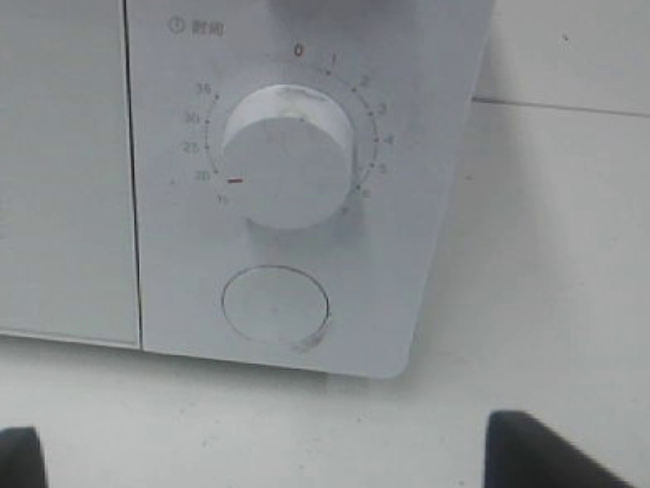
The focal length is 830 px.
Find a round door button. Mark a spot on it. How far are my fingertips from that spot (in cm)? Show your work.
Where the fingertips would meet: at (254, 477), depth ≈ 12.0 cm
Round door button: at (277, 309), depth ≈ 27.3 cm
Forward = object depth − fingertip depth = 27.3 − 12.0 = 15.3 cm
Right of the fingertips ≈ 0.8 cm
Down from the fingertips ≈ -1.5 cm
Total distance = √(forward² + right² + down²) = √(15.3² + 0.8² + (-1.5)²) = 15.4 cm
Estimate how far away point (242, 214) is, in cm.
25.2
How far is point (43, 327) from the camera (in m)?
0.29
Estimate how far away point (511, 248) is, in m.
0.39
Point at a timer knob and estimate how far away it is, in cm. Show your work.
Location: (289, 156)
Edges: (287, 85), (287, 229)
Apparent size = 229 − 85 = 144 px
True size ≈ 4.0 cm
Depth = focal length × true size / apparent size = 830 × 4.0 / 144 = 23.1 cm
